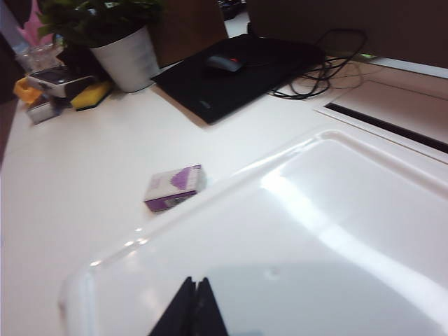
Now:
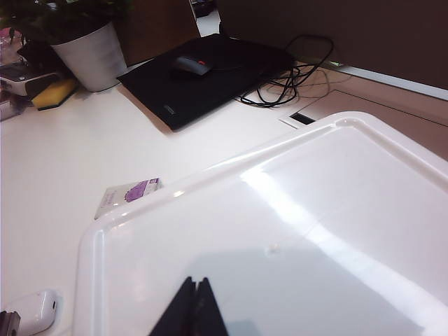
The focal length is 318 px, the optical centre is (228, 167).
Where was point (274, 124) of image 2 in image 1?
[309, 114]
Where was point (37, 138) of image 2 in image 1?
[78, 136]
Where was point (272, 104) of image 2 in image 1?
[305, 96]
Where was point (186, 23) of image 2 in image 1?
[215, 25]
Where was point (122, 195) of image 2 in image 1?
[168, 180]
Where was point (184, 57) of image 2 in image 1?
[217, 56]
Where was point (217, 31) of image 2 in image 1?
[245, 32]
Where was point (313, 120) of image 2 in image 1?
[346, 109]
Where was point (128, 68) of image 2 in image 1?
[160, 69]
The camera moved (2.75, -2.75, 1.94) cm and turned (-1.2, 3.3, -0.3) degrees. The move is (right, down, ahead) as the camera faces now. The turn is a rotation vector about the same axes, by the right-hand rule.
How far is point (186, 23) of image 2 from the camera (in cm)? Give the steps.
Same point in image 1: (215, 25)
Lens distortion: small
Corrected for the turn = (215, 25) rotated by (1.2, -3.3, 0.3) degrees = (197, 16)
Parallax in x = 197 - 186 = 11 px
Pixels from centre = 197 - 228 = -31 px
Depth = (focal length * move right - pixels from centre * move ahead) / parallax = (318 * 2.75 - (-31) * 1.94) / 11 = (874.5 - (-60.14)) / 11 = 934.64 / 11 = 85.0 cm
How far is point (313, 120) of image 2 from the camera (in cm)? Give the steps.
Same point in image 1: (346, 109)
Lens distortion: small
Corrected for the turn = (346, 109) rotated by (1.2, -3.3, 0.3) degrees = (326, 104)
Parallax in y = 104 - 120 = -16 px
Pixels from centre = 104 - 167 = -63 px
Depth = (focal length * move down - pixels from centre * move ahead) / parallax = (318 * (-2.75) - (-63) * 1.94) / (-16) = (-874.5 - (-122.22)) / (-16) = -752.28 / (-16) = 47.0 cm
